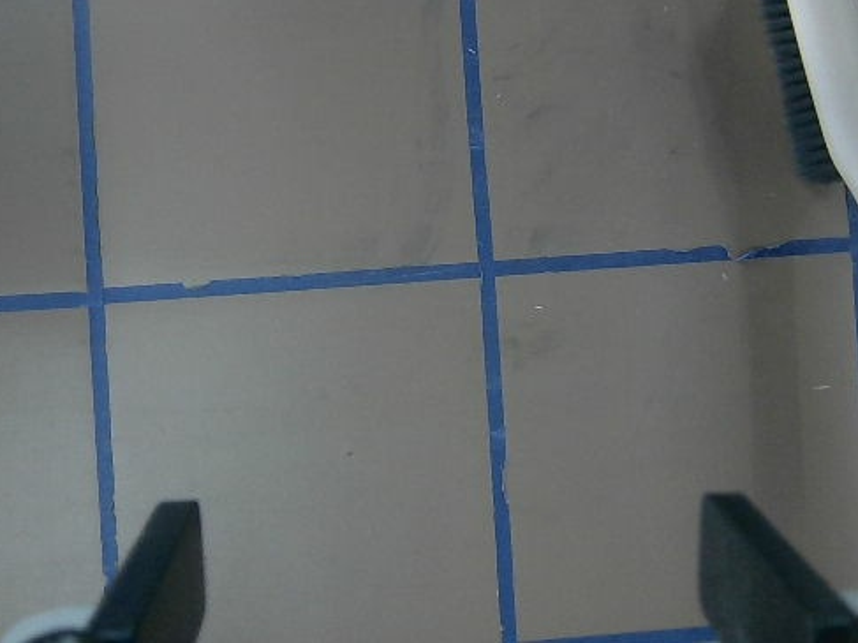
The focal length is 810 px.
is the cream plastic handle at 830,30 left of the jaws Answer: no
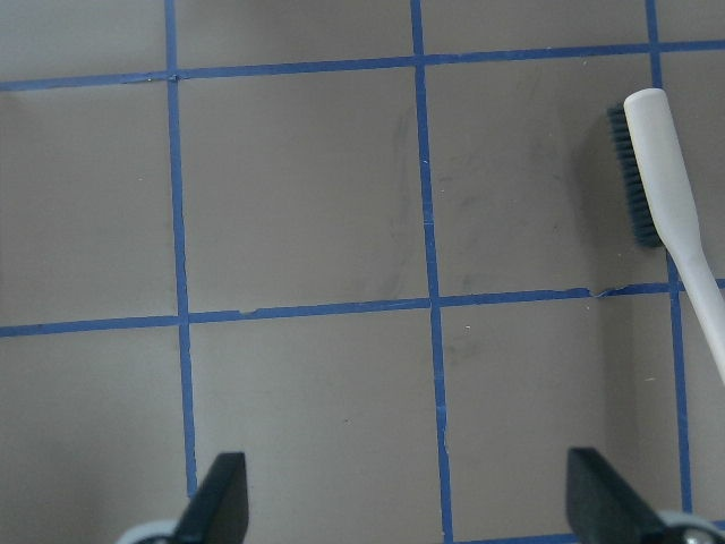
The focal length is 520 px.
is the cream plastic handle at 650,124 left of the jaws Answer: no
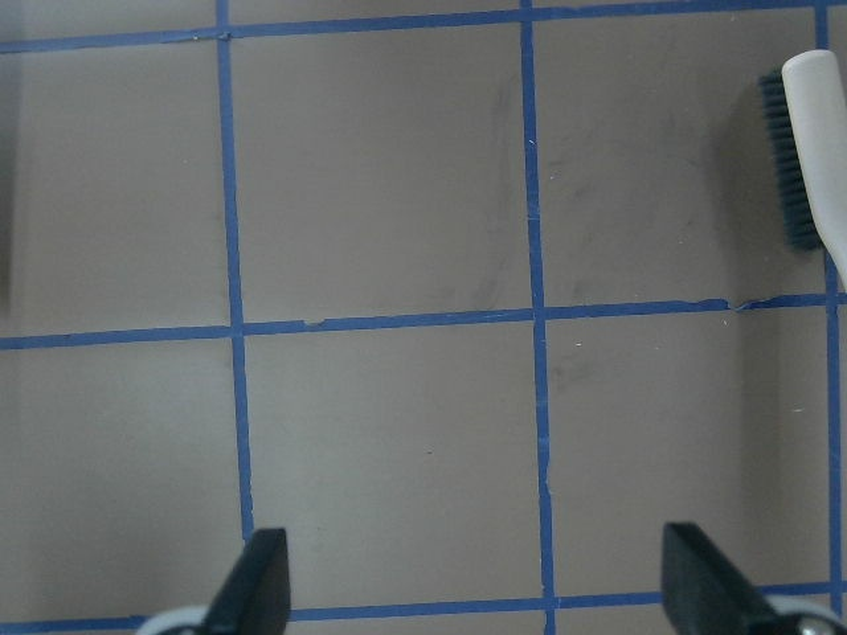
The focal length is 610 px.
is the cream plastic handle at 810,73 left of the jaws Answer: no
